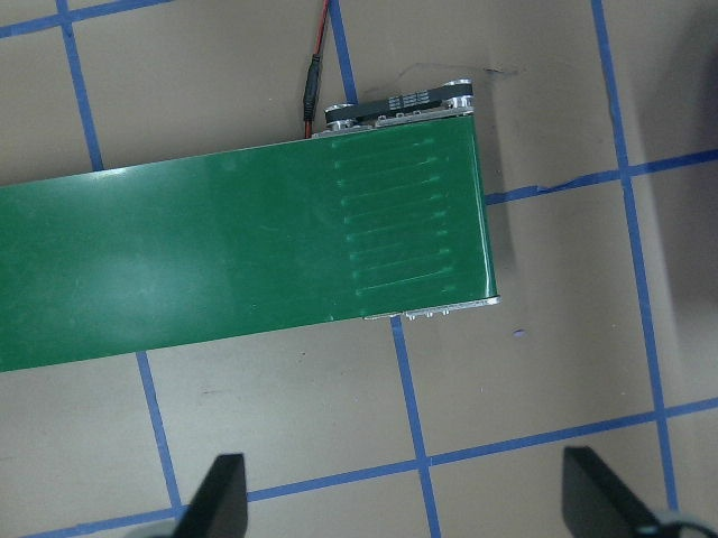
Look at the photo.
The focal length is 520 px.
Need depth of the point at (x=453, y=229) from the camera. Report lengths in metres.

I'd estimate 0.425 m.

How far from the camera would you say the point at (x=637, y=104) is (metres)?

I'd estimate 0.485 m.

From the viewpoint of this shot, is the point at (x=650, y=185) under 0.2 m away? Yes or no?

No.

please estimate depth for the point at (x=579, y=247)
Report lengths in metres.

Looks like 0.496 m.

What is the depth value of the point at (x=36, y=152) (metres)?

It's 0.478 m away.

